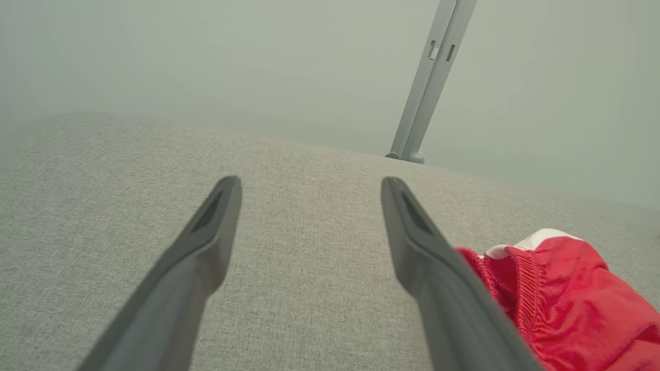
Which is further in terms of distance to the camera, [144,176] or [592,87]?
[592,87]

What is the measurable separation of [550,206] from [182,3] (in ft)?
2.39

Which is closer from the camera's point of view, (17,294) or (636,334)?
(17,294)

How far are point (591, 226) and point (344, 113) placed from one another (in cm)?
50.4

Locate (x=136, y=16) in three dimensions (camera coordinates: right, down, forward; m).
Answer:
(-0.398, -0.349, 0.664)

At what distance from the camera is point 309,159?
43.6cm

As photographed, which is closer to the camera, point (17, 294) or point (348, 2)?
point (17, 294)

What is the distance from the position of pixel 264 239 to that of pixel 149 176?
0.14 m

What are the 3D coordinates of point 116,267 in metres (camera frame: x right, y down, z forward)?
(-0.152, 0.059, 0.237)

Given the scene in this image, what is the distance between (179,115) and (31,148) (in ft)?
1.51

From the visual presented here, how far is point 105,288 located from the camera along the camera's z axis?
0.22 metres

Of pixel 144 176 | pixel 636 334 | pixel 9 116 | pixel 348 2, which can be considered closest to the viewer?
pixel 636 334

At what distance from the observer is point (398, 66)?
0.75 meters

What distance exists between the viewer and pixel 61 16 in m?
0.65

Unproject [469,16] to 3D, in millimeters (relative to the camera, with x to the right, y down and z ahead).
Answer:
(285, -346, 713)

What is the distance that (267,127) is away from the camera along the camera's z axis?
0.81m

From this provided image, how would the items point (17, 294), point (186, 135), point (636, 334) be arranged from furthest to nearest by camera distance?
point (186, 135), point (636, 334), point (17, 294)

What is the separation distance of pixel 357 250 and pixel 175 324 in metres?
0.25

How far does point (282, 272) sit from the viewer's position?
0.27 meters

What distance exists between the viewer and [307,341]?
228mm

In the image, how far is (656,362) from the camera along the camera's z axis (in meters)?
0.21

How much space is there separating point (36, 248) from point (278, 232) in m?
0.18

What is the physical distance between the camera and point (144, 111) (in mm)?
767
